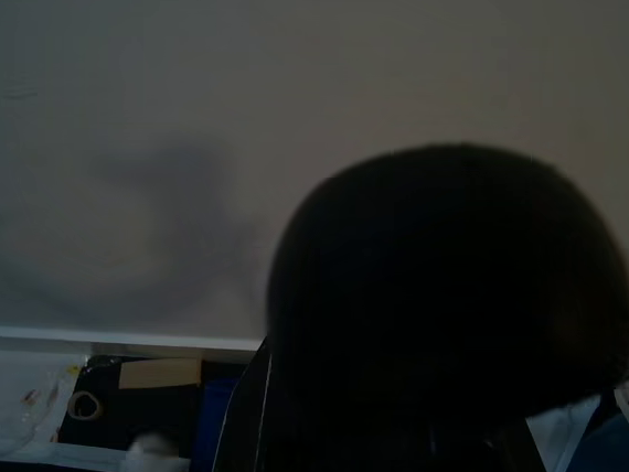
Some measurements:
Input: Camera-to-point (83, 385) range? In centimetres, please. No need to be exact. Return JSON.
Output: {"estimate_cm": 65}
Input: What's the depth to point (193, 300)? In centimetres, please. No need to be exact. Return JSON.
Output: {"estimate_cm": 50}
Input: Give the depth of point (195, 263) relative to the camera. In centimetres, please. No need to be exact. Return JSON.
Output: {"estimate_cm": 43}
